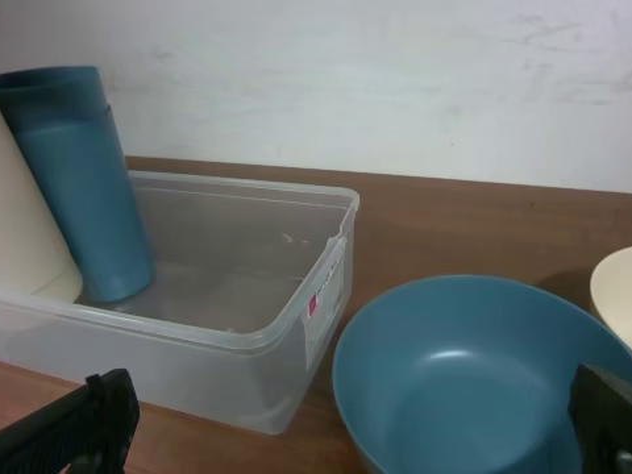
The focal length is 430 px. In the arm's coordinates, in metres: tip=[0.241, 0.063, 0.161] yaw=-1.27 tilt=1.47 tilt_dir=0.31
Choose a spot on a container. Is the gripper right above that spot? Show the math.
Container: at (219, 336)
Where the gripper would land: below the picture
Offset right in the picture ≈ -0.070 m
Offset up in the picture ≈ 0.104 m
Picture right, in the arm's axes = (cos(yaw), sin(yaw)) = (cos(-1.27), sin(-1.27)) = (0.296, -0.955)
Picture up, in the arm's axes = (-sin(yaw), cos(yaw)) = (0.955, 0.296)
Move = offset right × picture right + offset up × picture up = -0.070 × (0.296, -0.955) + 0.104 × (0.955, 0.296) = (0.079, 0.098) m
New position = tip + move = (0.241, 0.063) + (0.079, 0.098) = (0.320, 0.161) m
Distance to move = √(0.079² + 0.098²) = 0.126 m
Lined up (within 0.02 m)? 0.126 ≥ 0.02, so no
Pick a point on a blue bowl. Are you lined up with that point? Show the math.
Blue bowl: at (461, 350)
Where the gripper would land: below the picture
Offset right in the picture ≈ 0.078 m
Offset up in the picture ≈ 0.163 m
Picture right, in the arm's axes = (cos(yaw), sin(yaw)) = (cos(-1.27), sin(-1.27)) = (0.296, -0.955)
Picture up, in the arm's axes = (-sin(yaw), cos(yaw)) = (0.955, 0.296)
Move = offset right × picture right + offset up × picture up = 0.078 × (0.296, -0.955) + 0.163 × (0.955, 0.296) = (0.179, -0.026) m
New position = tip + move = (0.241, 0.063) + (0.179, -0.026) = (0.420, 0.037) m
Distance to move = √(0.179² + (-0.026)²) = 0.181 m
Lined up (within 0.02 m)? 0.181 ≥ 0.02, so no
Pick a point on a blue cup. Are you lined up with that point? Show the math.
Blue cup: at (49, 98)
Where the gripper would land: below the picture
Offset right in the picture ≈ -0.210 m
Offset up in the picture ≈ 0.243 m
Picture right, in the arm's axes = (cos(yaw), sin(yaw)) = (cos(-1.27), sin(-1.27)) = (0.296, -0.955)
Picture up, in the arm's axes = (-sin(yaw), cos(yaw)) = (0.955, 0.296)
Move = offset right × picture right + offset up × picture up = -0.210 × (0.296, -0.955) + 0.243 × (0.955, 0.296) = (0.170, 0.272) m
New position = tip + move = (0.241, 0.063) + (0.170, 0.272) = (0.411, 0.335) m
Distance to move = √(0.170² + 0.272²) = 0.321 m
Lined up (within 0.02 m)? 0.321 ≥ 0.02, so no
